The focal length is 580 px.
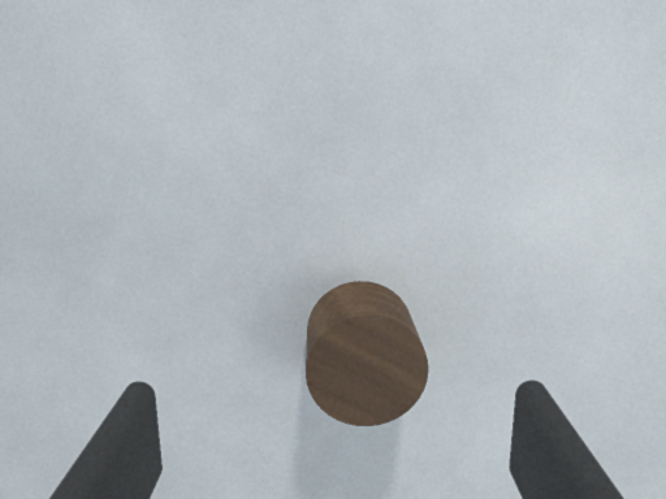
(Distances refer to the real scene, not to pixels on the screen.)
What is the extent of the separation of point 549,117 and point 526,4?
0.039 m

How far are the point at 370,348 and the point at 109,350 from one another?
104mm

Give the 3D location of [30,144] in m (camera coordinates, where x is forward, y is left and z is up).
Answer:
(0.201, 0.105, 0.036)

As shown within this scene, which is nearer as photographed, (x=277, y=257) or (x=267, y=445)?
(x=277, y=257)

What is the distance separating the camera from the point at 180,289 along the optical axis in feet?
0.712

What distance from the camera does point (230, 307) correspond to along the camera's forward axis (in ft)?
0.720

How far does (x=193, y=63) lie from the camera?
19.5 cm

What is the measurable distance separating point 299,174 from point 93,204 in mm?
75

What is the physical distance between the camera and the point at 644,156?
20.8 centimetres

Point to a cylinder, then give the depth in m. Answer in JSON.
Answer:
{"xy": [364, 355], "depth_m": 0.190}

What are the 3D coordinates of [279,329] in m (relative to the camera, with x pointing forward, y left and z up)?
(0.223, 0.021, -0.031)

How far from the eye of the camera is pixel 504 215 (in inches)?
8.37

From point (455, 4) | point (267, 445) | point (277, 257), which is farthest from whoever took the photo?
point (267, 445)

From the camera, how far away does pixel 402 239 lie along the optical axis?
21.4 centimetres

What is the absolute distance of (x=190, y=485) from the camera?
241 mm

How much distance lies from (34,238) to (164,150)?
59mm

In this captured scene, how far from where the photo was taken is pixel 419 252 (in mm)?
216

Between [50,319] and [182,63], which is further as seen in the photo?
[50,319]
